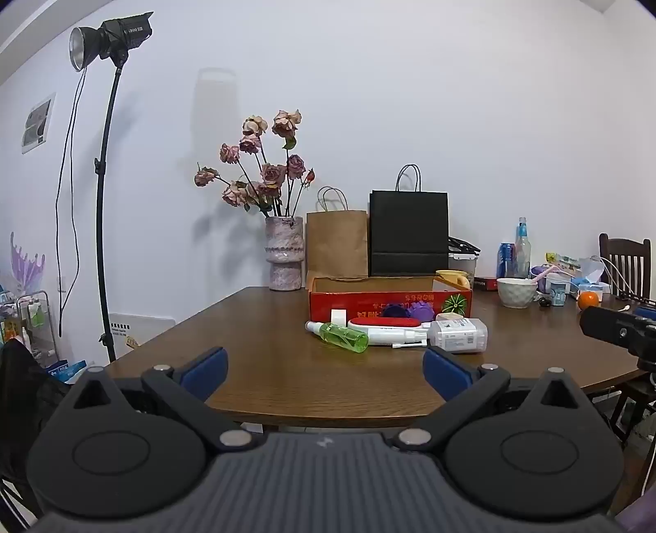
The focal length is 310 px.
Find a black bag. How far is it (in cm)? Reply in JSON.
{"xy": [408, 234], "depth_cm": 93.9}
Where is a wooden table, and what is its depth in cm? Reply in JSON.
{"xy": [253, 329], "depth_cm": 57.4}
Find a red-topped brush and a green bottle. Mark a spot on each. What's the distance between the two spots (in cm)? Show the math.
Red-topped brush: at (386, 323), depth ≈ 50.5 cm
Green bottle: at (344, 337), depth ≈ 46.9 cm
Gap across the image ≈ 7.4 cm
Depth gap = 50.5 - 46.9 = 3.6 cm
Distance = sqrt(gap across the image^2 + depth gap^2) = sqrt(7.4^2 + 3.6^2) = 8.2 cm
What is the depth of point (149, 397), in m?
0.08
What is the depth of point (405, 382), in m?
0.35
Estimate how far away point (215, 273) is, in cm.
111.3
